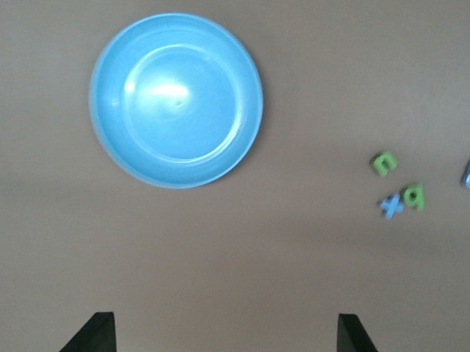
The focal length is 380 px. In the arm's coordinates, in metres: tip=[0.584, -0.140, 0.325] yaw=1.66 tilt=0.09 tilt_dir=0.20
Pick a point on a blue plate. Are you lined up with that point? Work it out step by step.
Blue plate: at (176, 100)
Spot straight below the gripper: (239, 197)
Offset right in the picture: about -0.073 m
Offset up in the picture: about 0.123 m
Picture right, in the arm's axes = (cos(yaw), sin(yaw)) = (cos(1.66), sin(1.66)) = (-0.089, 0.996)
Picture up, in the arm's axes = (-sin(yaw), cos(yaw)) = (-0.996, -0.089)
Move = offset right * picture right + offset up * picture up = -0.073 * (-0.089, 0.996) + 0.123 * (-0.996, -0.089) = (-0.116, -0.084) m
Target = tip + move = (0.584, -0.140) + (-0.116, -0.084) = (0.468, -0.224) m
Length of the move = sqrt((-0.116)^2 + (-0.084)^2) = 0.143 m
Lined up (within 0.02 m)? 0.143 >= 0.02, so no
